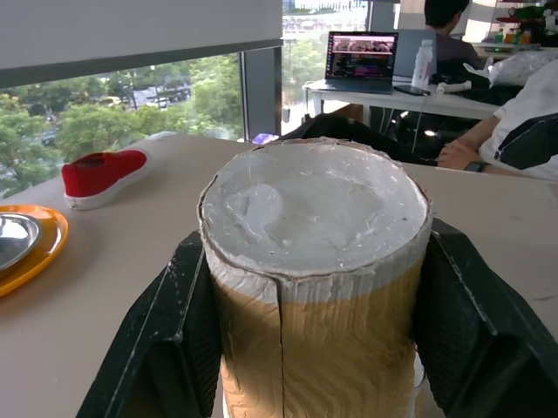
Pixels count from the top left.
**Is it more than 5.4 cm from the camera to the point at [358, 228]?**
Yes.

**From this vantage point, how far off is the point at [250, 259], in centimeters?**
Depth: 6.4 cm.

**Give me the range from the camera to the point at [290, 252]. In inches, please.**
Around 2.6 in.

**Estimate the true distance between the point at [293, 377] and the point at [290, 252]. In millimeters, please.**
About 28 mm, straight-line.

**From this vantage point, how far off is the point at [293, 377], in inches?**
The depth is 2.8 in.

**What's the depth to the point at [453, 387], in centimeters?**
Depth: 6.4 cm.

